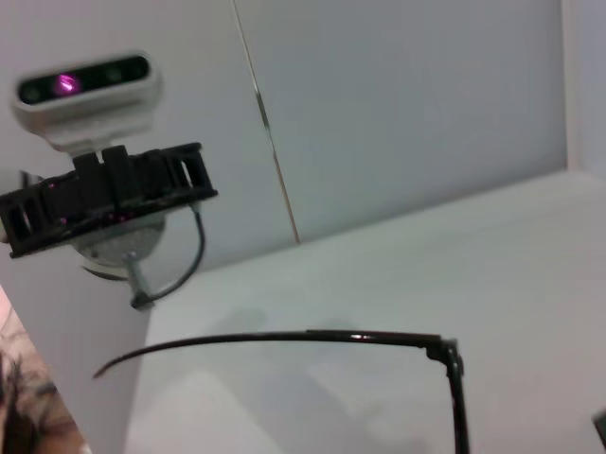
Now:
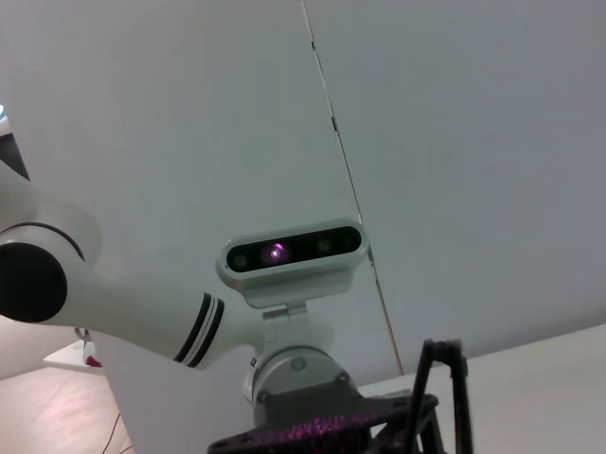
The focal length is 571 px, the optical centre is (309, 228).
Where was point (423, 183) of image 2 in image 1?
[321, 46]
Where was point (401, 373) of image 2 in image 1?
[297, 241]
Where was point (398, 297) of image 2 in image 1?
[295, 169]
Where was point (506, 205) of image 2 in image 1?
[404, 73]
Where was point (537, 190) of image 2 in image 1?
[435, 57]
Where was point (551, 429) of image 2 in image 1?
[432, 289]
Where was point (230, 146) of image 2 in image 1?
out of view
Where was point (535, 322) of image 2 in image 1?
[425, 190]
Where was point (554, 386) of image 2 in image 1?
[438, 250]
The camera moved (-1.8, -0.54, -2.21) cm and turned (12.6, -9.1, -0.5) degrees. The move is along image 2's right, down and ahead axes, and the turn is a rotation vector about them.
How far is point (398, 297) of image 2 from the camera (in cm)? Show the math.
In image 1: (295, 169)
Lens distortion: small
With the camera's turn undone = (295, 169) rotated by (-12.6, 9.1, 0.5) degrees = (387, 296)
Parallax in x = 387 - 398 = -11 px
Pixels from centre = 387 - 309 = 78 px
Depth = (focal length · move right - pixels from centre · move ahead) / parallax = (571 · (-1.8) - 78 · (-2.21)) / (-11) = (-1027.8 - (-172.38)) / (-11) = -855.42 / (-11) = 77.8 cm
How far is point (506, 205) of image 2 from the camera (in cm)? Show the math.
In image 1: (404, 73)
Lens distortion: small
With the camera's turn undone = (404, 73) rotated by (-12.6, 9.1, 0.5) degrees = (497, 200)
Parallax in x = 497 - 506 = -9 px, too small to triangulate
Estimated depth ≈ 77.5 cm
